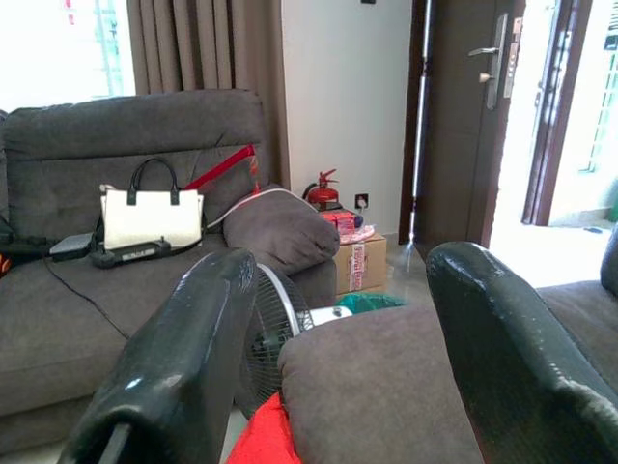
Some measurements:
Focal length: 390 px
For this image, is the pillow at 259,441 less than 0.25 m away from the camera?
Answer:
no
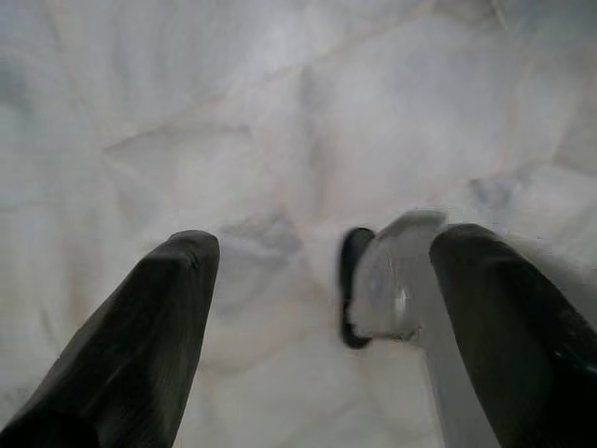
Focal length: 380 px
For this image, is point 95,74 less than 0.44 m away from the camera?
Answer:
no
